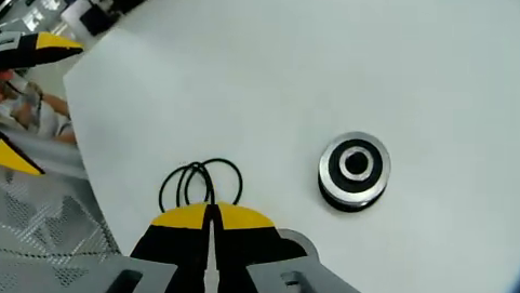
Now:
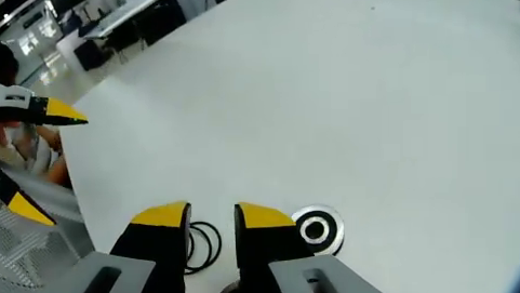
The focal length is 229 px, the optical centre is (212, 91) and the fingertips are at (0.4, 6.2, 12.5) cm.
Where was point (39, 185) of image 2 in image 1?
[37, 143]
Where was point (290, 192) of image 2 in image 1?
[320, 125]
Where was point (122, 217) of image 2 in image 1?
[132, 173]
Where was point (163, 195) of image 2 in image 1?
[177, 143]
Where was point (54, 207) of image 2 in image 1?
[53, 163]
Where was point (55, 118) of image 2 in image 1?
[46, 51]
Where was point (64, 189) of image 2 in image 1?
[67, 146]
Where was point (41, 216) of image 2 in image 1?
[30, 168]
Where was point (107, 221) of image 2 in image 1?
[115, 175]
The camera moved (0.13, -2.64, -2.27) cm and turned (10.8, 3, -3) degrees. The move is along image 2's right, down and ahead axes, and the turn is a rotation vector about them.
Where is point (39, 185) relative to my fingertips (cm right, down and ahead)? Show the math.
In image 1: (37, 143)
Lens distortion: too large to triangulate
Depth ≈ 21.7 cm
Right of the camera ≈ -22.6 cm
Down from the camera ≈ 12.3 cm
Offset = (right, down, depth) − fingertips = (-22.6, 12.3, 21.7) − (0.4, 6.2, 12.5) = (-23.0, 6.1, 9.2) cm
Is that point where the fingertips would close? no
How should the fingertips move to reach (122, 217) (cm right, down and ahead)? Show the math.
In image 1: (132, 173)
Lens distortion: too large to triangulate
Depth ≈ 19.6 cm
Right of the camera ≈ -9.2 cm
Down from the camera ≈ 13.0 cm
Offset = (right, down, depth) − fingertips = (-9.2, 13.0, 19.6) − (0.4, 6.2, 12.5) = (-9.6, 6.8, 7.1) cm
Is that point where the fingertips would close? no
